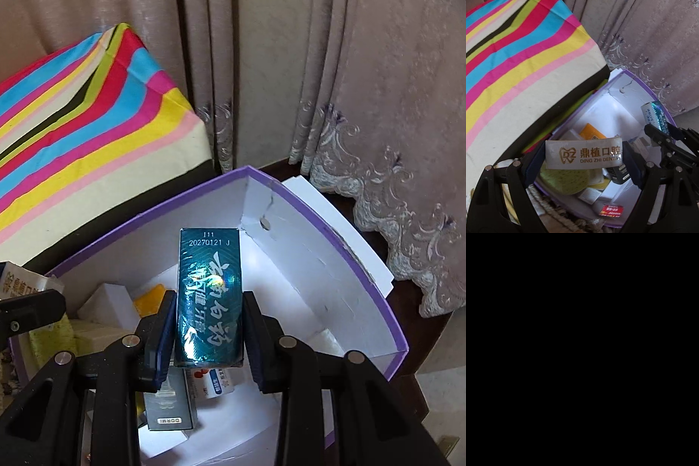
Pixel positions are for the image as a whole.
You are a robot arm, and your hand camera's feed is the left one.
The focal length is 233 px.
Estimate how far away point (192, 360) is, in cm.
8.9
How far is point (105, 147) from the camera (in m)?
0.286
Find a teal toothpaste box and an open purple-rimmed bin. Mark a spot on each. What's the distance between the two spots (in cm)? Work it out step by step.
Teal toothpaste box: at (209, 296), depth ~ 10.1 cm
Open purple-rimmed bin: at (365, 279), depth ~ 16.4 cm
Gap across the image ~ 13.4 cm
Depth gap = 16.4 - 10.1 = 6.3 cm
Total distance = sqrt(gap across the image**2 + depth gap**2) = sqrt(13.4**2 + 6.3**2) = 14.8 cm
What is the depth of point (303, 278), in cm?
25.2
